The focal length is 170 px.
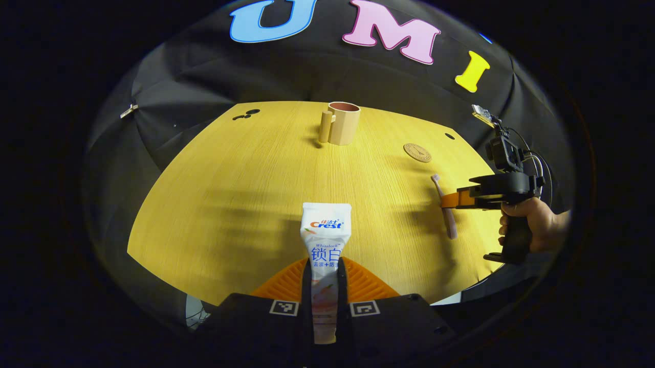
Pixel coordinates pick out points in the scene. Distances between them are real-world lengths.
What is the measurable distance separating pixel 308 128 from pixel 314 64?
287mm

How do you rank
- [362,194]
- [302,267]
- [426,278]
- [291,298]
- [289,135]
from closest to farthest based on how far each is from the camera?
[291,298]
[302,267]
[426,278]
[362,194]
[289,135]

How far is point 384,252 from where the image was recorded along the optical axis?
213mm

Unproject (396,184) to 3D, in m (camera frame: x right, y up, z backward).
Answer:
(0.140, 0.010, -0.308)

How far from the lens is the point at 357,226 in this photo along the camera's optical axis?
0.238 metres

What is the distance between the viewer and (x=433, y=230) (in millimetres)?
243

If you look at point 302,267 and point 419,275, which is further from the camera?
point 419,275

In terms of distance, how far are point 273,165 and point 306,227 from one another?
211 mm

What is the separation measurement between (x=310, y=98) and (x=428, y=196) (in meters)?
0.563

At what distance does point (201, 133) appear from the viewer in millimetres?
379

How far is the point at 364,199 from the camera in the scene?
10.84 inches

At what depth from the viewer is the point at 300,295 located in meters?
0.081

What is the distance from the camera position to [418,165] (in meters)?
0.363

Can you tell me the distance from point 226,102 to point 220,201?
1.825ft

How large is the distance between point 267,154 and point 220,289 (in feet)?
0.984

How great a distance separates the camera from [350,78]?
0.459 meters

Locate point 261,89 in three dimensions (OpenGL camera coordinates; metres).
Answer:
(-0.250, 0.435, -0.484)

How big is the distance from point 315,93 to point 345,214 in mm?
587

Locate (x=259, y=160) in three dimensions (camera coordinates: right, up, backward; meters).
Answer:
(-0.139, 0.067, -0.314)

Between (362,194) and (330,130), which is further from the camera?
(330,130)

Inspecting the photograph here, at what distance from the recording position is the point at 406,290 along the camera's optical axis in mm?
170

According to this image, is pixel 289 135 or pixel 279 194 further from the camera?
pixel 289 135

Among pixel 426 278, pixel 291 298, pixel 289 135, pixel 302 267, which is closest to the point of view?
pixel 291 298
